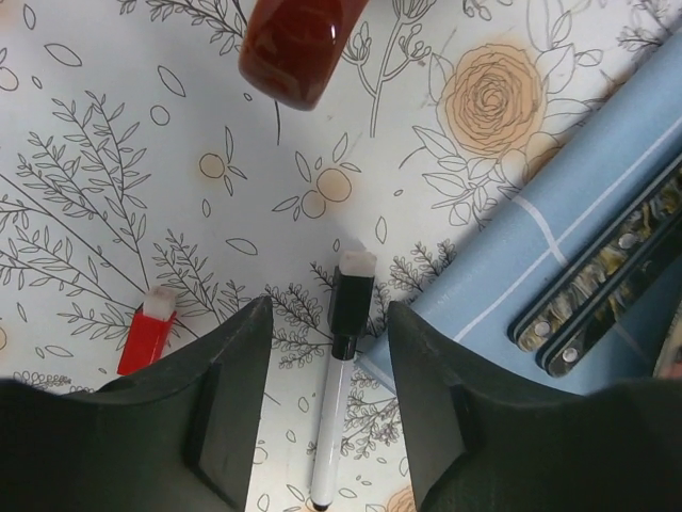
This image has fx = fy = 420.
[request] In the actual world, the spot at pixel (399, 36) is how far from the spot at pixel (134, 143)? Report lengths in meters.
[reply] 0.095 m
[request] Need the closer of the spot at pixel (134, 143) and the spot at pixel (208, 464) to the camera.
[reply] the spot at pixel (208, 464)
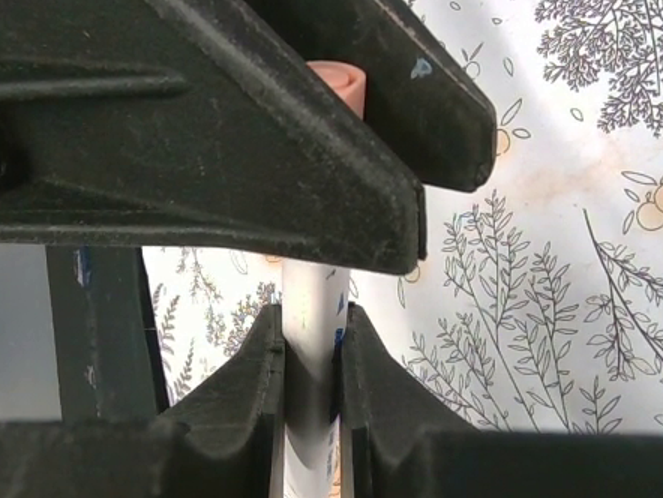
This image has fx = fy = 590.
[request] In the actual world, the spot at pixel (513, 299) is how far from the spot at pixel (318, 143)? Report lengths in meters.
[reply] 0.151 m
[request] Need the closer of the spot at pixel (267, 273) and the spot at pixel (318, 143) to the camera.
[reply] the spot at pixel (318, 143)
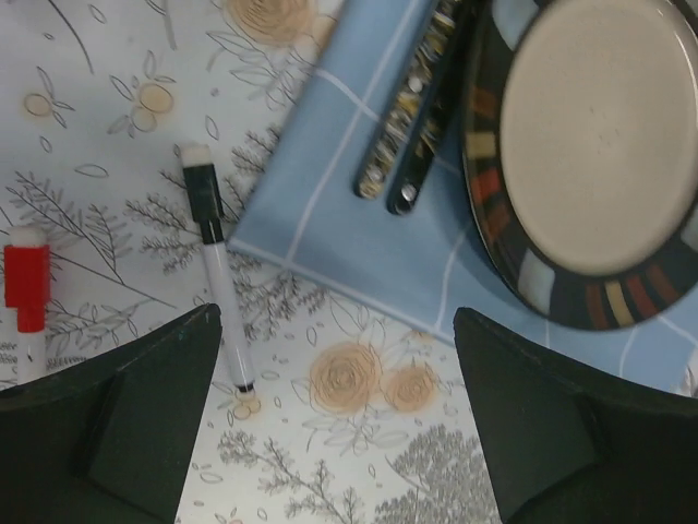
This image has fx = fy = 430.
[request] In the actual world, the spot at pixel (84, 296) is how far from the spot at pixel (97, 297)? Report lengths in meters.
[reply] 0.005 m
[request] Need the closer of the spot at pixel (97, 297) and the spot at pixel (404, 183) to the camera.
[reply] the spot at pixel (97, 297)
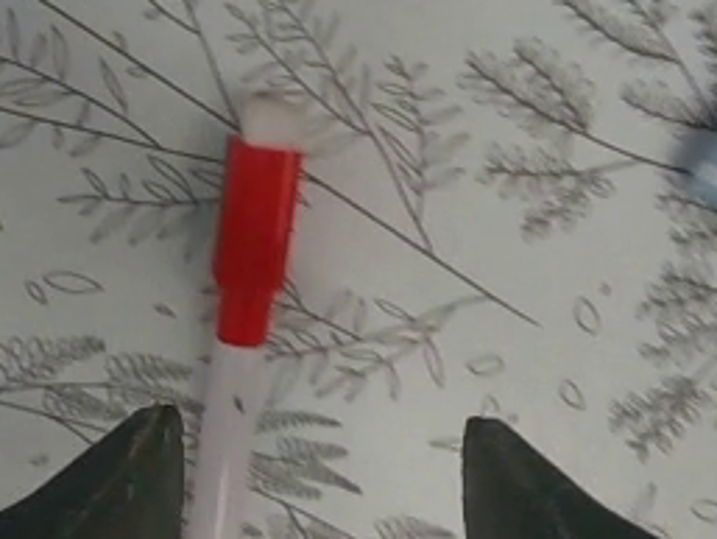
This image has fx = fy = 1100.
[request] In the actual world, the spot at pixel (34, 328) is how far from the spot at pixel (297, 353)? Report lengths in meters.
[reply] 0.046 m
